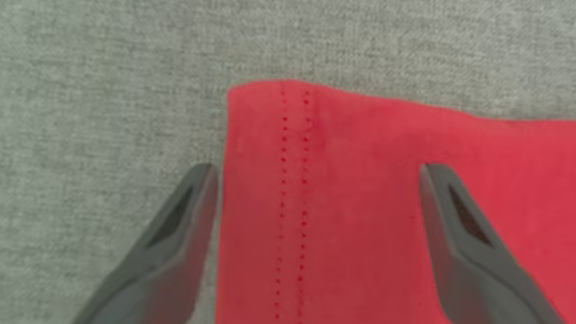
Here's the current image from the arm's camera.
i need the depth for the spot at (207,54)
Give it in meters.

approximately 0.107 meters

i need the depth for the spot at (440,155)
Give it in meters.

approximately 0.104 meters

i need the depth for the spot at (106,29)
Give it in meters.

approximately 0.107 meters

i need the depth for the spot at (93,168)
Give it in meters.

approximately 0.106 meters

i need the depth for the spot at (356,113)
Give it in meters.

approximately 0.104 meters

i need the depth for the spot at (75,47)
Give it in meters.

approximately 0.106 meters

